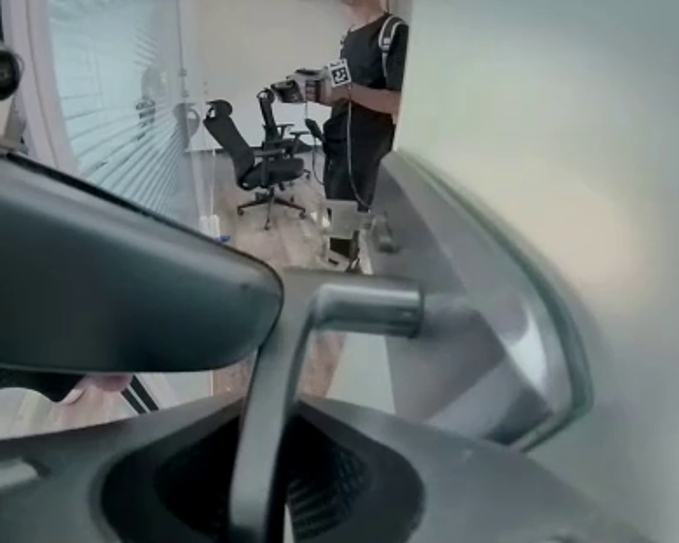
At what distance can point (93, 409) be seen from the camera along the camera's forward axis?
0.732m

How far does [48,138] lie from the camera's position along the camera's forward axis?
0.162 metres

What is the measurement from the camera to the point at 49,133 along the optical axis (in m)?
0.164

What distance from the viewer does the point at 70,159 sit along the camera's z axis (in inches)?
8.52
